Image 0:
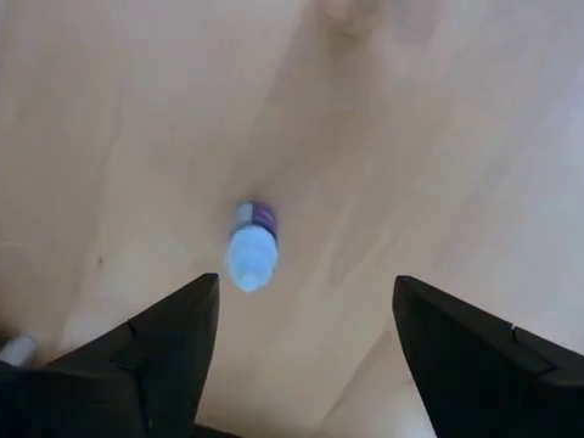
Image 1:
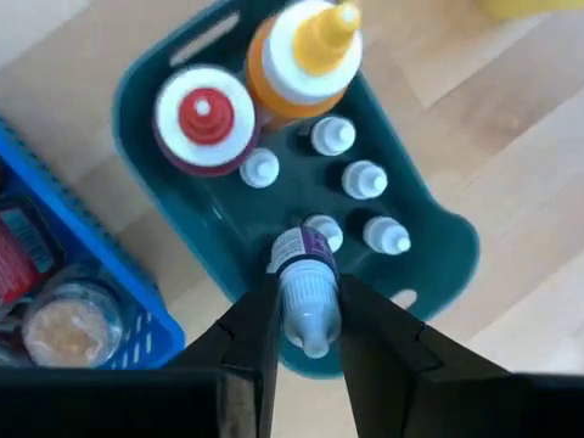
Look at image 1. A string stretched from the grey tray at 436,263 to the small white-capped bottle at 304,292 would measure 5 inches.
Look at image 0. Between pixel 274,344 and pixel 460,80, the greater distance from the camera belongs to pixel 274,344.
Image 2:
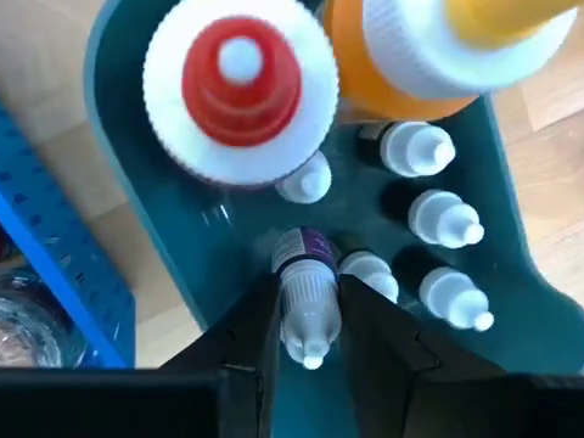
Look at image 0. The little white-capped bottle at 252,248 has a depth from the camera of 5 inches.
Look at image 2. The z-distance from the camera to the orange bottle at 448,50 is 2 inches.
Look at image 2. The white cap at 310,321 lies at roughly 4 inches from the camera.
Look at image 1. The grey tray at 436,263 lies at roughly 8 inches from the camera.
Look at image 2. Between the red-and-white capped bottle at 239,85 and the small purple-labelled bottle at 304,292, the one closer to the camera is the red-and-white capped bottle.
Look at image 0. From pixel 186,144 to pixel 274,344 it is 4 inches.
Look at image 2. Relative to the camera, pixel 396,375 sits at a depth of 3 inches.
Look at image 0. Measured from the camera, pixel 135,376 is 2 inches away.
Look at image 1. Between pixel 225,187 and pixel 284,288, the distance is 5 inches.
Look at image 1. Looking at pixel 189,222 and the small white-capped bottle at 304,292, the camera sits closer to the small white-capped bottle at 304,292.
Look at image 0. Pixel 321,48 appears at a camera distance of 6 inches.
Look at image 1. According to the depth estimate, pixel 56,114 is 7 inches from the camera.
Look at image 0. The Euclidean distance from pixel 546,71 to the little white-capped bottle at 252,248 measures 5 inches.
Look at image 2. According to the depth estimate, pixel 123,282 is 6 inches from the camera.
